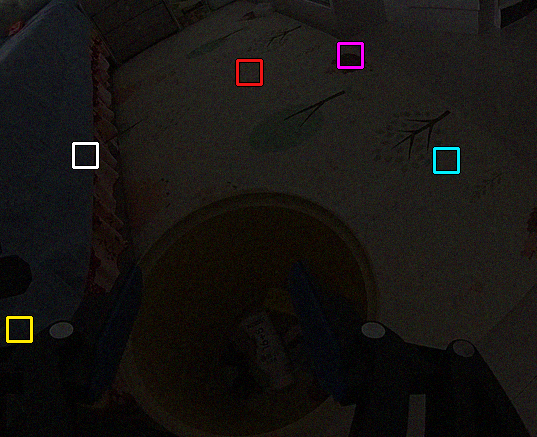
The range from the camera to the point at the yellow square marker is 25.8 centimeters.
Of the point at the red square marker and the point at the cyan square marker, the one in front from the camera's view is the point at the cyan square marker.
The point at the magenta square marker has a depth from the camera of 96.6 centimeters.
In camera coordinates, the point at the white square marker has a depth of 63.2 centimeters.
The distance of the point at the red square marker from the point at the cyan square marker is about 72.5 centimeters.
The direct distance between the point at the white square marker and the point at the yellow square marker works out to 47.9 centimeters.
